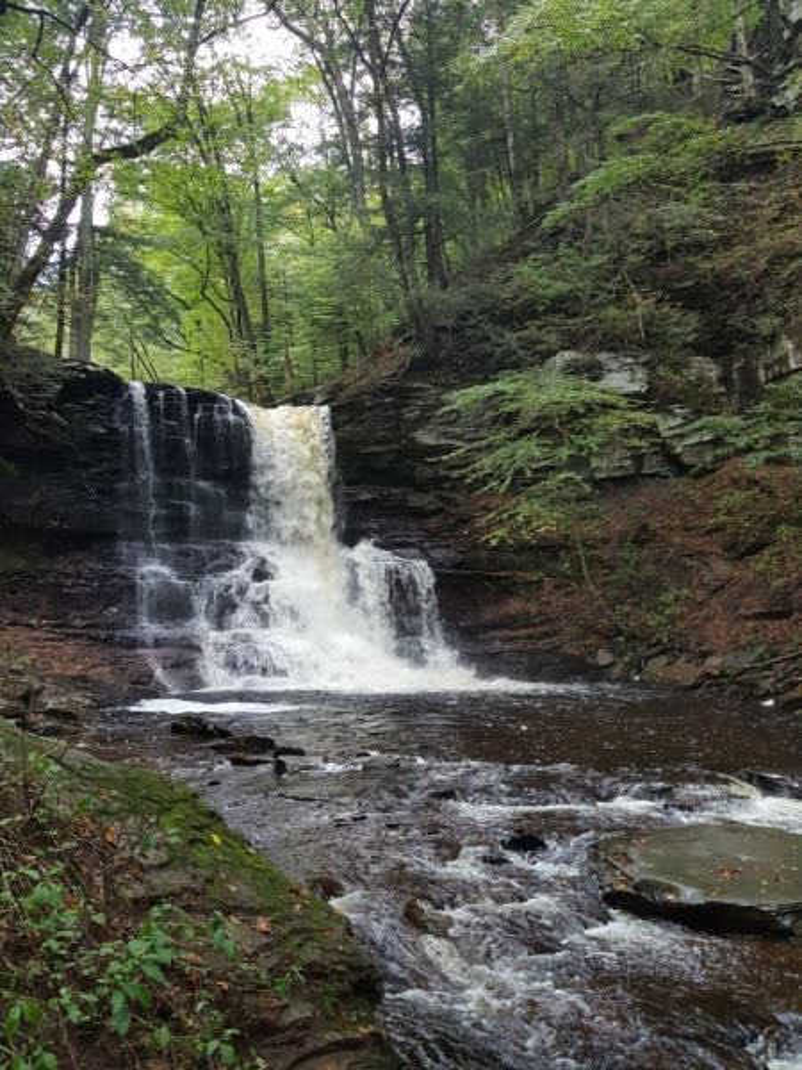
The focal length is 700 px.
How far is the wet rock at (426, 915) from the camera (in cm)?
411.7
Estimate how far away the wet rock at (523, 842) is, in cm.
516.4
